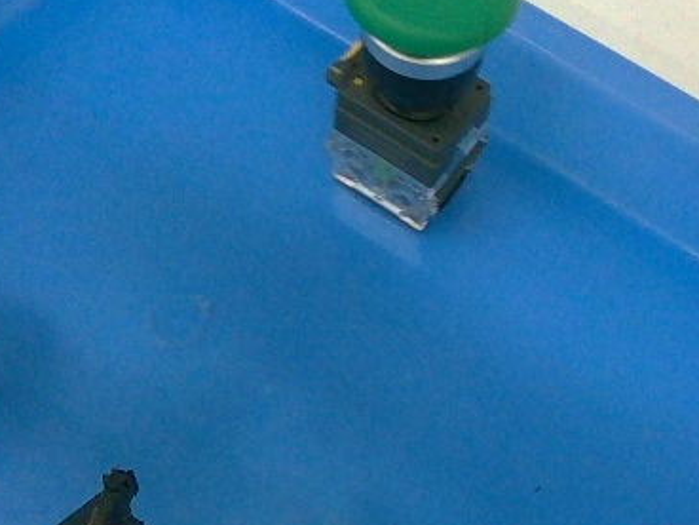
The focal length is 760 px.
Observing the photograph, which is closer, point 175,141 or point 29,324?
point 29,324

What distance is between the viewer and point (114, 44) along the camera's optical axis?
0.256 m

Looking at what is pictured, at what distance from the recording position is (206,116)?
0.801 feet

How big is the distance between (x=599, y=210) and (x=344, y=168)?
3.11 inches

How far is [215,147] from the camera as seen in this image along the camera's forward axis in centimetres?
23.9

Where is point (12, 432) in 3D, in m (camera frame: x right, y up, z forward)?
(-0.086, -0.044, 0.195)

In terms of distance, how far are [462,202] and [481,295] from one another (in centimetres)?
3.1

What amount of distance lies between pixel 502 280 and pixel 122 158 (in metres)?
0.119

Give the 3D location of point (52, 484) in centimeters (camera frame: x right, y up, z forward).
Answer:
(-7.5, -5.6, 19.0)

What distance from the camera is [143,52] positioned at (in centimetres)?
25.5

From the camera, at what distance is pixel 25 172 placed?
233mm

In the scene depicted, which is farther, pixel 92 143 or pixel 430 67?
pixel 92 143

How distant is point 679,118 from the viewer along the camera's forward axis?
0.701ft

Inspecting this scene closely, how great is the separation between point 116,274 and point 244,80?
0.076 meters

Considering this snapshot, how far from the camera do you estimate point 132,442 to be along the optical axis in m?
0.195

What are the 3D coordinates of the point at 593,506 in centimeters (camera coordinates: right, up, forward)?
(6.4, -6.4, 19.1)

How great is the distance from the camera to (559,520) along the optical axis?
189 mm

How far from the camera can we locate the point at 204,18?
0.860 ft

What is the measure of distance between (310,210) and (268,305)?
0.033 metres

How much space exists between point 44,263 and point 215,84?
3.06 inches

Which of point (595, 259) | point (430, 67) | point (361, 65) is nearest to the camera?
point (430, 67)

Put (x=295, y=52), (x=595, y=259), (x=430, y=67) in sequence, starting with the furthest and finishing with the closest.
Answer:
(x=295, y=52)
(x=595, y=259)
(x=430, y=67)

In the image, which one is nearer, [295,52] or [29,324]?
[29,324]
